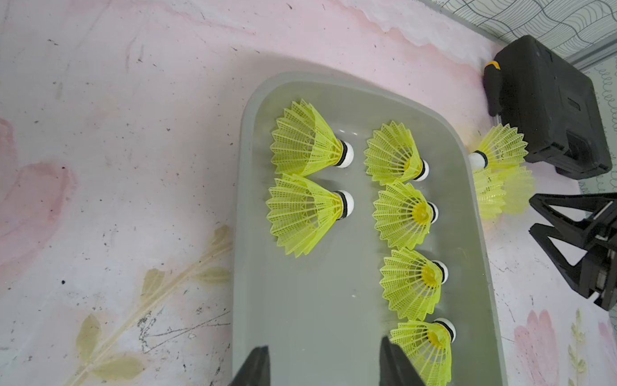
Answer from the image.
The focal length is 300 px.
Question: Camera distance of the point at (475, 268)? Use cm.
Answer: I'd say 30.5 centimetres.

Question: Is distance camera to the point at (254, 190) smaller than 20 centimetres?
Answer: No.

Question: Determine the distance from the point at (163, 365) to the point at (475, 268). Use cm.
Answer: Close to 29.3 centimetres.

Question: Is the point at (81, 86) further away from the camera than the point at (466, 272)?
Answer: No.

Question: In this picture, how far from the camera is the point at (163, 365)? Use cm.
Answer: Roughly 21.7 centimetres.

